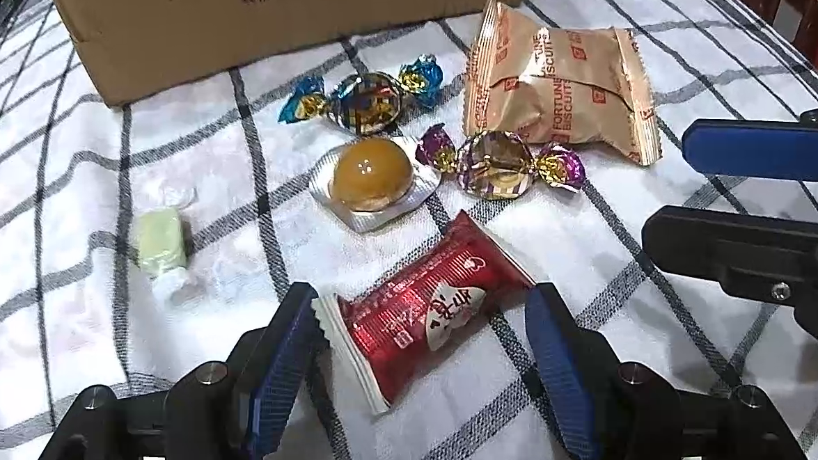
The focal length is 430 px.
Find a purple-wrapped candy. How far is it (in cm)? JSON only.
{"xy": [495, 165], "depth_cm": 14.3}
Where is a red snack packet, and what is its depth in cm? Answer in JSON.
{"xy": [386, 332], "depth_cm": 10.4}
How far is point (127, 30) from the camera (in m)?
0.15
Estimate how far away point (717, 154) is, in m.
0.12
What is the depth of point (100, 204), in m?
0.14
